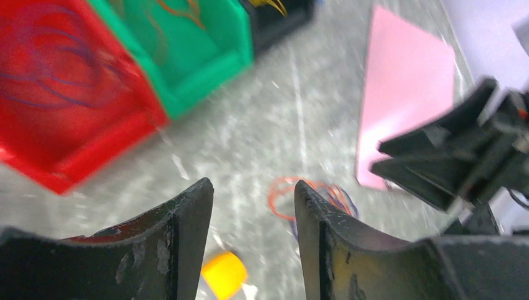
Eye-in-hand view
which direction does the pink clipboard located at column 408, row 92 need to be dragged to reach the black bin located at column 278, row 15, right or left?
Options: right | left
left
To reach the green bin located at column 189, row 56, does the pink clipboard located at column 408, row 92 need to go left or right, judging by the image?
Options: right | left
left
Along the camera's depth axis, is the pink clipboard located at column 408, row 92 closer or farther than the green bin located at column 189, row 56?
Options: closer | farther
farther
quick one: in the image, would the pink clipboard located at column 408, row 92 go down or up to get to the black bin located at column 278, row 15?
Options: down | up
up
